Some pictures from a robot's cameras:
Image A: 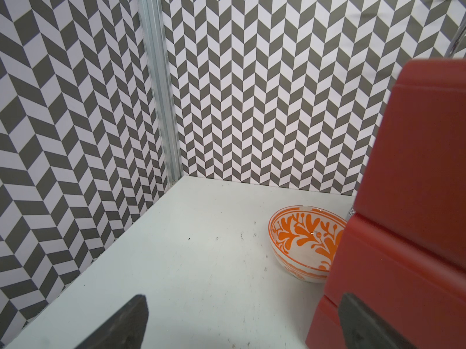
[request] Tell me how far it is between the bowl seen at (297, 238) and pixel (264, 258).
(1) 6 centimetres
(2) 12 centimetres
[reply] (1) 6 centimetres
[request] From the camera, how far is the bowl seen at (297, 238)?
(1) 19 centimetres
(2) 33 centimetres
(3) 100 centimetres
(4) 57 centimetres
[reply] (2) 33 centimetres
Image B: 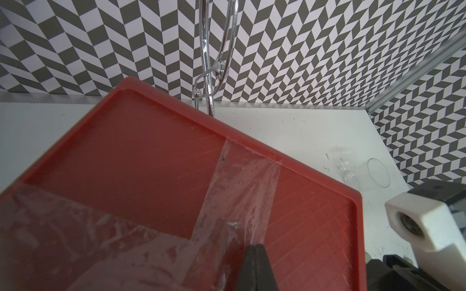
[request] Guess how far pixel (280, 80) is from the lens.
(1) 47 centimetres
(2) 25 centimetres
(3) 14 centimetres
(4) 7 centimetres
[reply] (1) 47 centimetres
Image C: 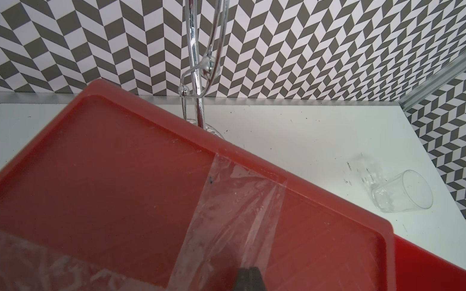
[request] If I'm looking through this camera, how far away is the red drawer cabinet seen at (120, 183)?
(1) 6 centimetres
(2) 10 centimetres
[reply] (2) 10 centimetres
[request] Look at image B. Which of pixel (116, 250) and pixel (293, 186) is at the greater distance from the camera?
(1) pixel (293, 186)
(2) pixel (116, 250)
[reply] (1) pixel (293, 186)
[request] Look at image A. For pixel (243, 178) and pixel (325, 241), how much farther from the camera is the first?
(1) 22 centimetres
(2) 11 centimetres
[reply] (1) 22 centimetres
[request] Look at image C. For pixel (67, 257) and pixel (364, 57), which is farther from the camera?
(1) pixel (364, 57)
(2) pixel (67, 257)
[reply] (1) pixel (364, 57)
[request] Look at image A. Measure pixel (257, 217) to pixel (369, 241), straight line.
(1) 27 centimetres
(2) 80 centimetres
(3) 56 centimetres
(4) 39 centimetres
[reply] (1) 27 centimetres
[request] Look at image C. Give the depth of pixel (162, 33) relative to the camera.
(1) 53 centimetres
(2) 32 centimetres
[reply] (2) 32 centimetres
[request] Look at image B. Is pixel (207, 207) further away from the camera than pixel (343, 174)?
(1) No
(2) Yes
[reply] (1) No
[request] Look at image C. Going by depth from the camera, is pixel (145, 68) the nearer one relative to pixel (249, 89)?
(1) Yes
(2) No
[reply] (1) Yes
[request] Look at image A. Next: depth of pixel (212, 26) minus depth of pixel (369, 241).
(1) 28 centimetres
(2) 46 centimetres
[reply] (1) 28 centimetres
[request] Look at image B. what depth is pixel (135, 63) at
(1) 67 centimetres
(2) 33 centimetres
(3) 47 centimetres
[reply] (2) 33 centimetres
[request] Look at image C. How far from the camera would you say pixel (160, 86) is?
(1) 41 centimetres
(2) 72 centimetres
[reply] (1) 41 centimetres
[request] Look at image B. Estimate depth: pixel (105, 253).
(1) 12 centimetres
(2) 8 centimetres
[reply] (2) 8 centimetres
